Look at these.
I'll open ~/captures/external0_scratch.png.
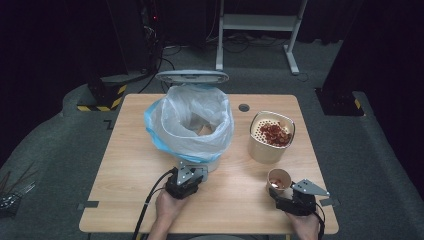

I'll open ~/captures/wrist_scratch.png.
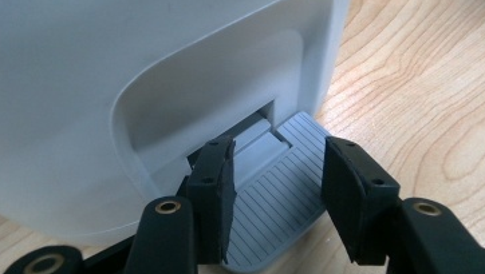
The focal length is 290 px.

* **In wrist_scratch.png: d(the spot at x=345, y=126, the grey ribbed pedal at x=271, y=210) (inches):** 2.7
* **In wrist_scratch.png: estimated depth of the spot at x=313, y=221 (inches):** 3.7
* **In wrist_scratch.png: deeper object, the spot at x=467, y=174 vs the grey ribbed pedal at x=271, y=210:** spot at x=467, y=174
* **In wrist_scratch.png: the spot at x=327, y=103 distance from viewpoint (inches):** 6.0
